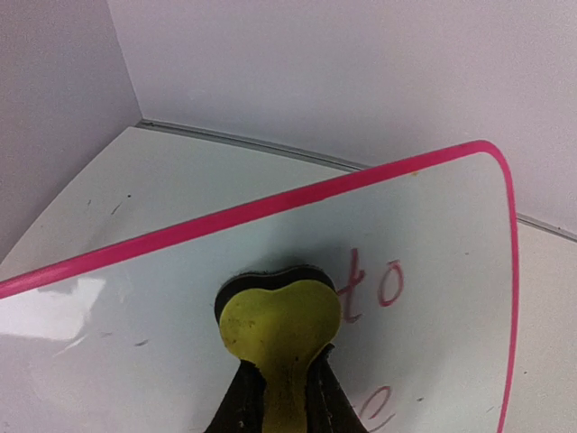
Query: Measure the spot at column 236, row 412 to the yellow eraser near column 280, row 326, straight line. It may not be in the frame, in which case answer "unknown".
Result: 2.7 cm
